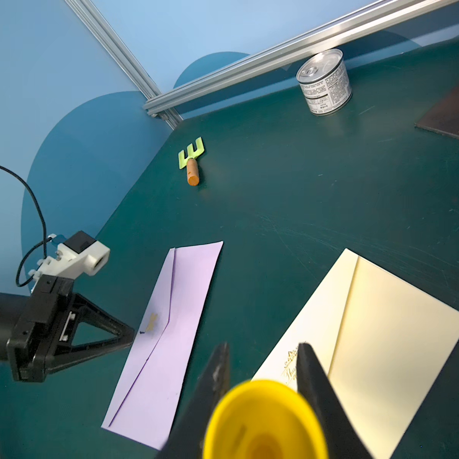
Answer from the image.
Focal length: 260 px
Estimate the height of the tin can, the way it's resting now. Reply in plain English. I'd say 0.061 m.
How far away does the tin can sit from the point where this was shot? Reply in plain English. Around 0.408 m.
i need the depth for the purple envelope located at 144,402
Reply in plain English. Roughly 0.293 m from the viewpoint.
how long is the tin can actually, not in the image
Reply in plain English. Estimated 0.102 m.
